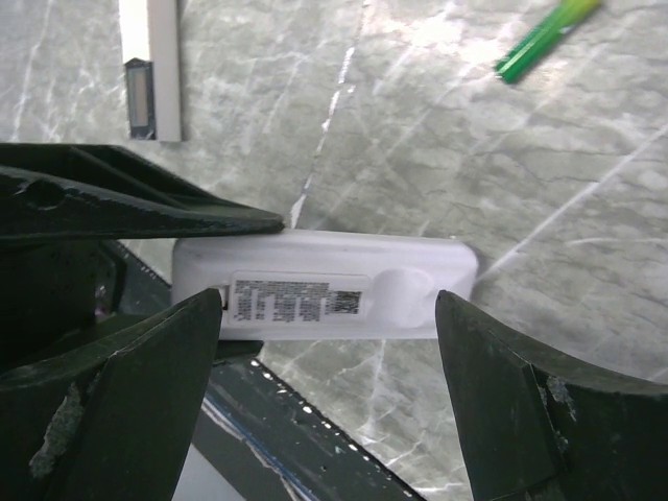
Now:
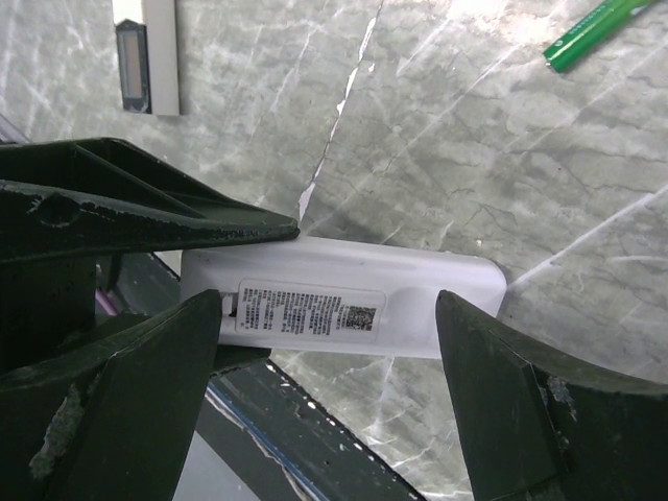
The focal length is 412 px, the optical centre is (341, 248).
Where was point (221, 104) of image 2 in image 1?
[219, 129]
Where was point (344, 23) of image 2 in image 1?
[327, 53]
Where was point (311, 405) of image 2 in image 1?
[307, 409]
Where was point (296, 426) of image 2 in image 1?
[294, 432]
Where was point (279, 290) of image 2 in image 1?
[269, 280]
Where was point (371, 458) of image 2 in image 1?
[366, 459]
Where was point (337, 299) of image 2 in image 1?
[325, 284]
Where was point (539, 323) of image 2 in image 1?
[511, 308]
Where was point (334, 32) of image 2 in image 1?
[318, 61]
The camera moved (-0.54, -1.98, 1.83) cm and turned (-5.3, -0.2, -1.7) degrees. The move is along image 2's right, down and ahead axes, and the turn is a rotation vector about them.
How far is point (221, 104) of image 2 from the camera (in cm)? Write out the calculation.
Same point in image 1: (219, 129)
Lens distortion: small
With the camera's turn undone = (219, 129) rotated by (5.3, 0.2, 1.7) degrees = (221, 83)
Parallax in y = 83 - 104 = -21 px
Pixels from centre = 83 - 248 = -165 px
Depth = (focal length * move down - pixels from centre * move ahead) / parallax = (412 * (-1.98) - (-165) * 1.83) / (-21) = (-815.76 - (-301.95)) / (-21) = -513.81 / (-21) = 24.5 cm
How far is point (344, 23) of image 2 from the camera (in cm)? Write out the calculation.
Same point in image 1: (327, 53)
Lens distortion: small
With the camera's turn undone = (327, 53) rotated by (5.3, 0.2, 1.7) degrees = (334, 4)
Parallax in y = 4 - 23 = -19 px
Pixels from centre = 4 - 248 = -244 px
Depth = (focal length * move down - pixels from centre * move ahead) / parallax = (412 * (-1.98) - (-244) * 1.83) / (-19) = (-815.76 - (-446.52)) / (-19) = -369.24 / (-19) = 19.4 cm
